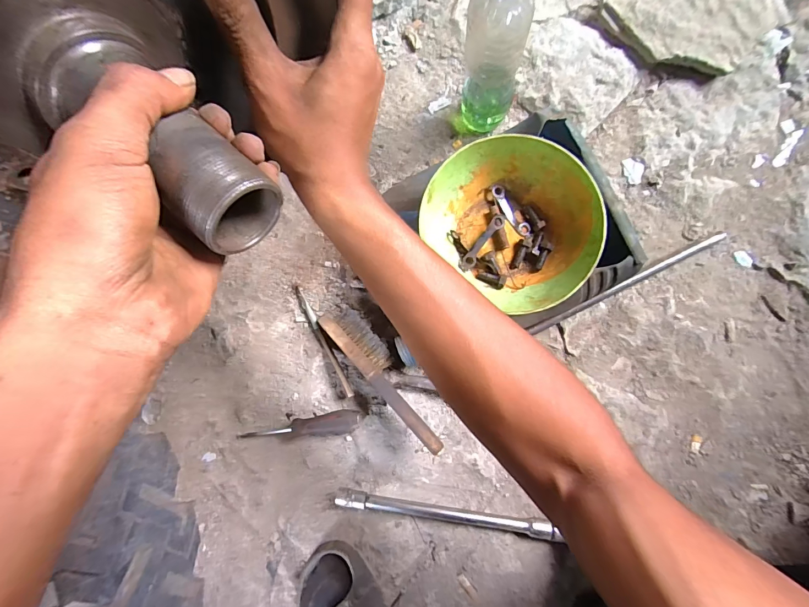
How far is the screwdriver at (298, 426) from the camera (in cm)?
54.1
